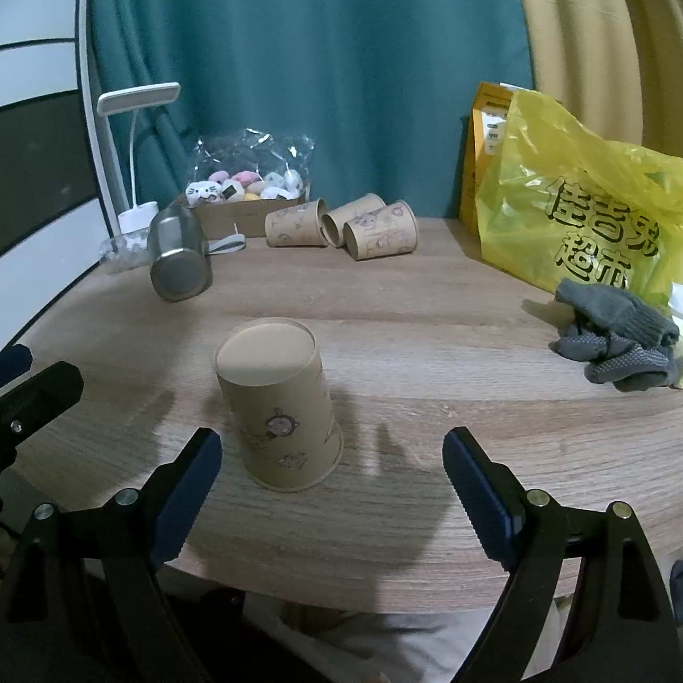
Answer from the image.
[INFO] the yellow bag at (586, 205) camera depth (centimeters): 28
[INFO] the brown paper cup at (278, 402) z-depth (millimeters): 147
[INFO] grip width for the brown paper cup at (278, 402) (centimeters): 5
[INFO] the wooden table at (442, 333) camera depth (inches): 11
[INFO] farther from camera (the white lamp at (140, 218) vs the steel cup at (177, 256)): white lamp
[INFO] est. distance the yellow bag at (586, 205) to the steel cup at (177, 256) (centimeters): 49
